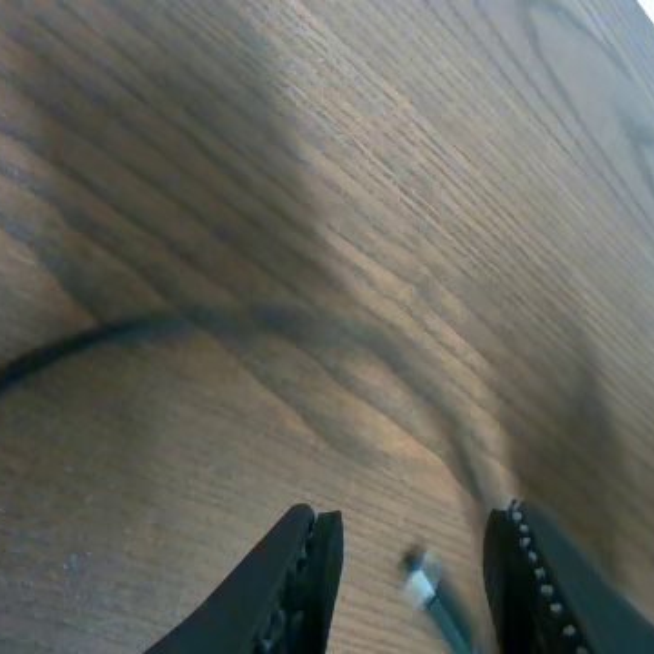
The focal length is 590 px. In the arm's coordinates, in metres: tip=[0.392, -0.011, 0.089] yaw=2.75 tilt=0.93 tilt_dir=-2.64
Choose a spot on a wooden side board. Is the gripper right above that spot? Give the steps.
Wooden side board: pixel (435, 182)
Where the gripper would land: (191, 500)
Offset right in the image ~ 0.089 m
Offset up in the image ~ 0.125 m
Image right, in the arm's axes = (cos(yaw), sin(yaw)) = (cos(2.75), sin(2.75)) = (-0.924, 0.382)
Image up, in the arm's axes = (-sin(yaw), cos(yaw)) = (-0.382, -0.924)
Move = offset right * image right + offset up * image up = 0.089 * (-0.924, 0.382) + 0.125 * (-0.382, -0.924) = (-0.130, -0.082) m
Target = tip + move = (0.392, -0.011) + (-0.130, -0.082) = (0.262, -0.093) m
Distance to move = sqrt((-0.130)**2 + (-0.082)**2) = 0.154 m
Lined up (within 0.02 m)? 0.154 >= 0.02, so no
